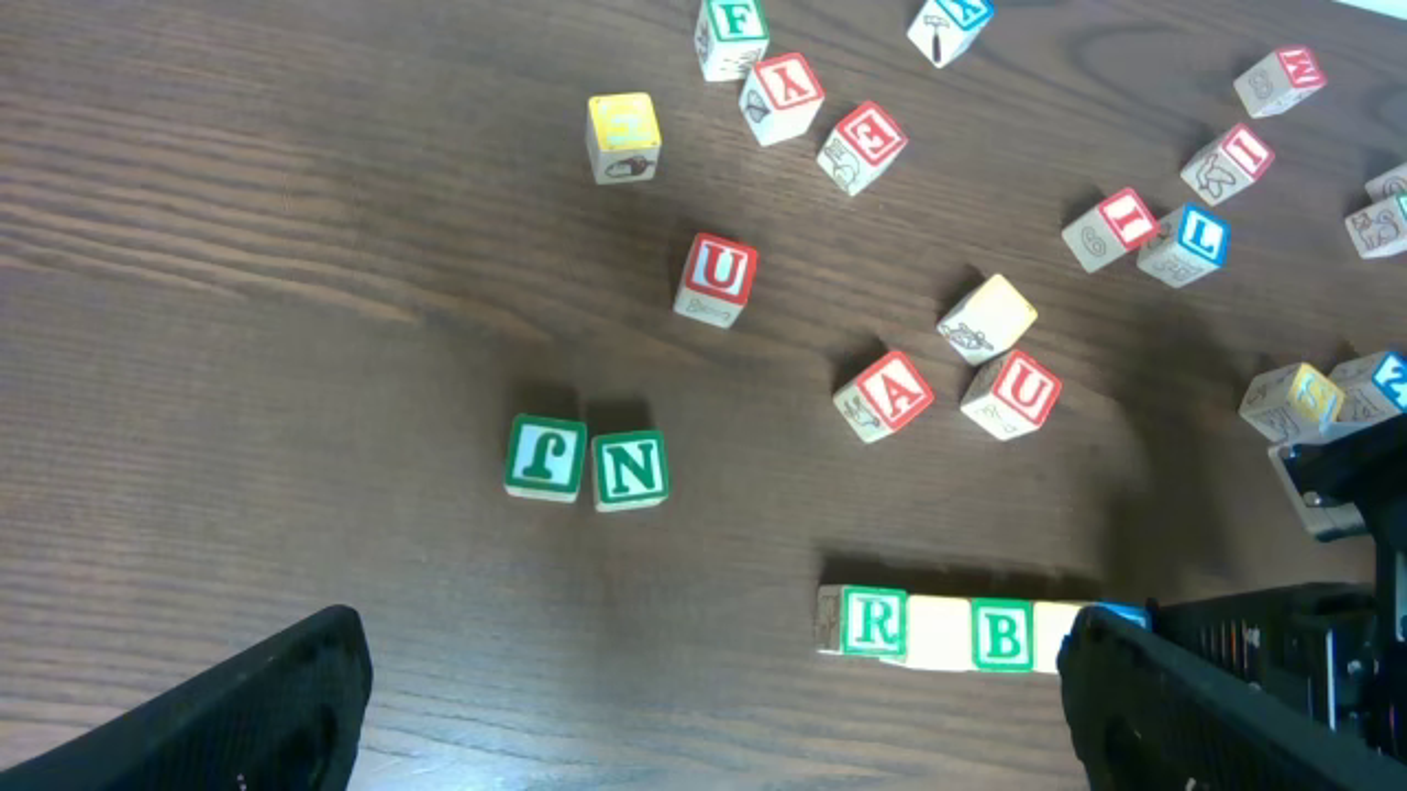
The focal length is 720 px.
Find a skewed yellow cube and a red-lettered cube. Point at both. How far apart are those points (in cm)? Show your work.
Skewed yellow cube: pixel (623, 128), depth ≈ 33.9 cm
Red-lettered cube: pixel (887, 394), depth ≈ 33.1 cm
Difference in the image plane ≈ 17.6 cm
Depth difference = 33.9 - 33.1 = 0.8 cm
Total distance = √(difference in the image plane² + depth difference²) = √(17.6² + 0.8²) = 17.6 cm
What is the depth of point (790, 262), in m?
0.37
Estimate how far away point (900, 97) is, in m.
0.42
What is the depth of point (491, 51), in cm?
37.0
